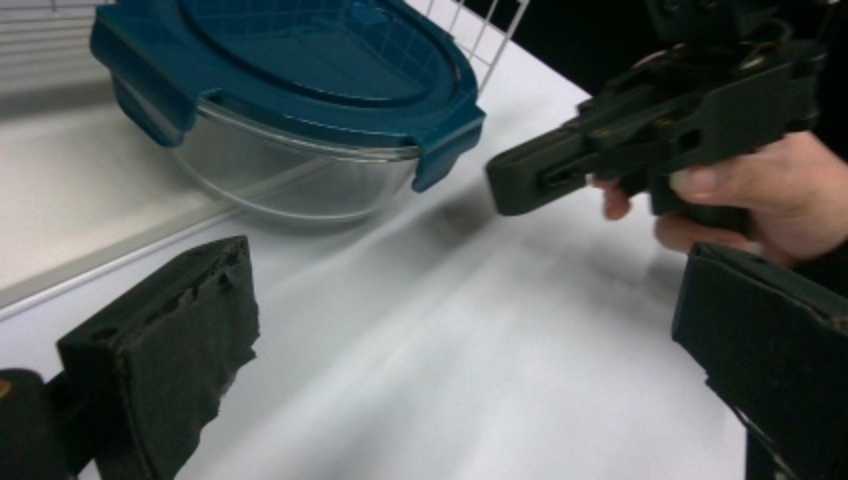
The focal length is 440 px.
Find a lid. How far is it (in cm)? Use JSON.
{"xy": [341, 71], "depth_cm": 17.8}
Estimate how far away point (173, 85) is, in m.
0.142
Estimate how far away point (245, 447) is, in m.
0.146
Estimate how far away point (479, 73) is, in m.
0.408
